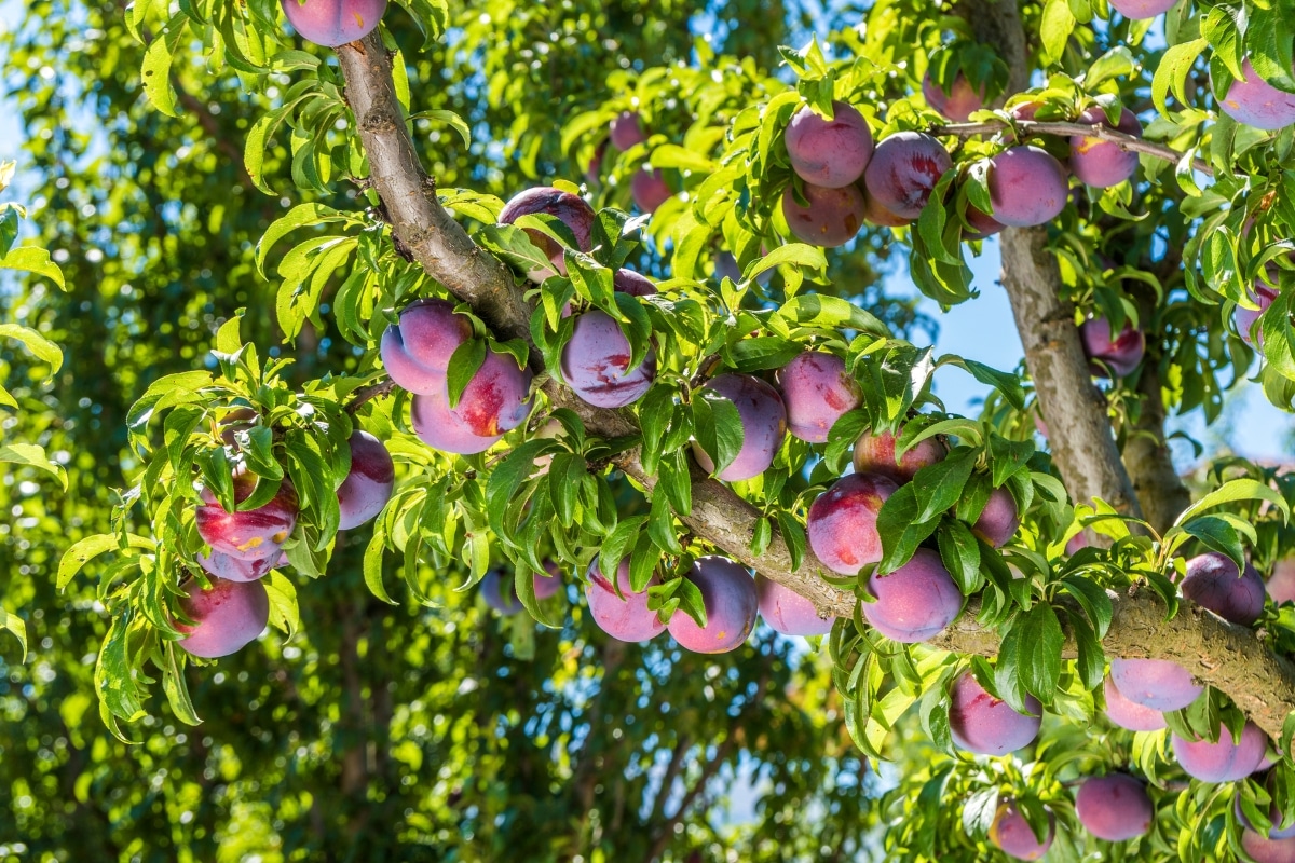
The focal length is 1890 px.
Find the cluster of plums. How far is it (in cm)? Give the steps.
Pixel: (263, 549)
Edges: (177, 629), (377, 440)
Apparent size = sqrt((377 - 177)^2 + (629 - 440)^2) = 275 px
Actual size: about 13.0 cm
Distance = focal length * actual size / apparent size = 1890 * 13.0 / 275 = 89.3 cm
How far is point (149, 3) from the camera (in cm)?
90.5
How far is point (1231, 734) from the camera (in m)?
0.98
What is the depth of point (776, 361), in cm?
87.0
